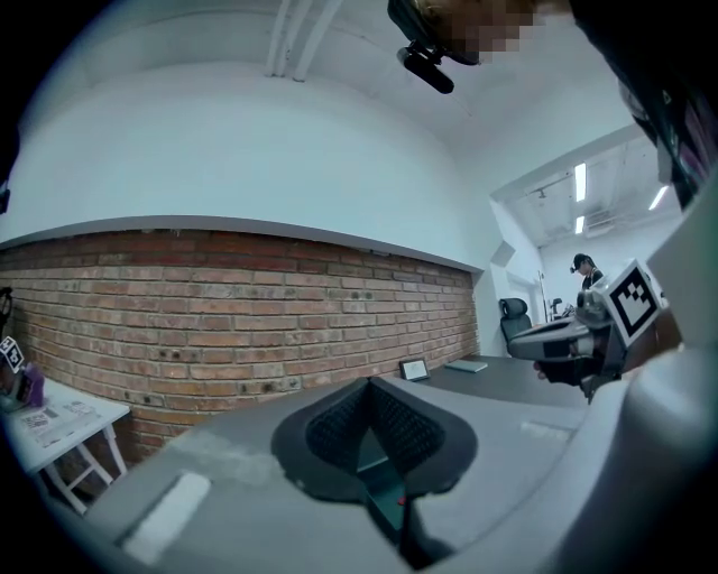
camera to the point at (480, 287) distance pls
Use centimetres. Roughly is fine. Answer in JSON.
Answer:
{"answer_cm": 122}
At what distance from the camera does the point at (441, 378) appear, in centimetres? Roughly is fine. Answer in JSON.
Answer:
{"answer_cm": 74}
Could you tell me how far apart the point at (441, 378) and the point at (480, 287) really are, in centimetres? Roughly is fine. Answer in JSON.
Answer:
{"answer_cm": 88}
